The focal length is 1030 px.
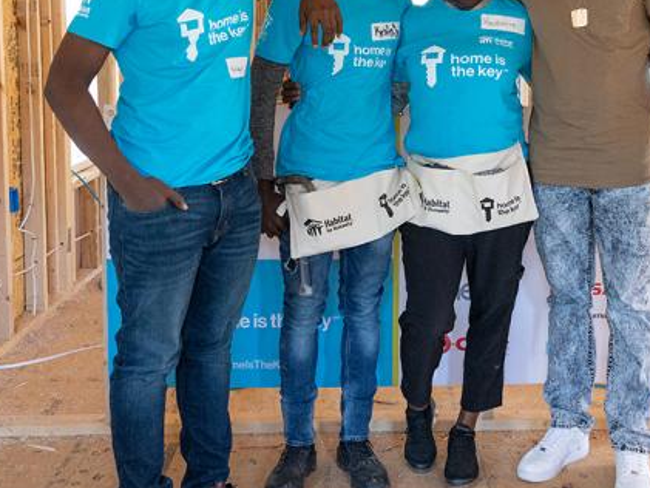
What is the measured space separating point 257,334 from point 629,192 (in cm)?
133

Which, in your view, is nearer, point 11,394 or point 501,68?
point 501,68

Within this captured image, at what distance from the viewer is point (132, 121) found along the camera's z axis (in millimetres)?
2414

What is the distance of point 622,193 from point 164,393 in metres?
1.34

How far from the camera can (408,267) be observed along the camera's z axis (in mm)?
2911

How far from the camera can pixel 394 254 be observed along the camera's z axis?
11.4 feet

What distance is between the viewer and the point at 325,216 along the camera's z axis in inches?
109

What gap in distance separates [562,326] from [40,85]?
315 centimetres

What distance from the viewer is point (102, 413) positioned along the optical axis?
12.4ft

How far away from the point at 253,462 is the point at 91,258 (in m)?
3.34

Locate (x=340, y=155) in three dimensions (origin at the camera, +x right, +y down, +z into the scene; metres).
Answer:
(0.04, -0.24, 2.78)

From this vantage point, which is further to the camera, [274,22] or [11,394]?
[11,394]

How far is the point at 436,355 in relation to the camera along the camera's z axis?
299cm

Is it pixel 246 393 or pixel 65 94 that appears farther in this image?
pixel 246 393

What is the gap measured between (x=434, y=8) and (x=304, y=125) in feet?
1.57

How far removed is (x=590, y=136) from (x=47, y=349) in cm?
285

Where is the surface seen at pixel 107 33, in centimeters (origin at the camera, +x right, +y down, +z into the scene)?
(-48, -46, 227)

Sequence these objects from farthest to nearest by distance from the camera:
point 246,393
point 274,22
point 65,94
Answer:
point 246,393, point 274,22, point 65,94

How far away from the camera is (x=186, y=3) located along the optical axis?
2.34m

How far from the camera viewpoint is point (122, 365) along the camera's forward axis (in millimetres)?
2506

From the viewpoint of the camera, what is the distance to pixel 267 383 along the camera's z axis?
3.47 meters

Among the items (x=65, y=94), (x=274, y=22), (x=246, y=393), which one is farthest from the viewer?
(x=246, y=393)

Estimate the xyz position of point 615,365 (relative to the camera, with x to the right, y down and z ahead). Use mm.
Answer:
(858, 359, 3004)
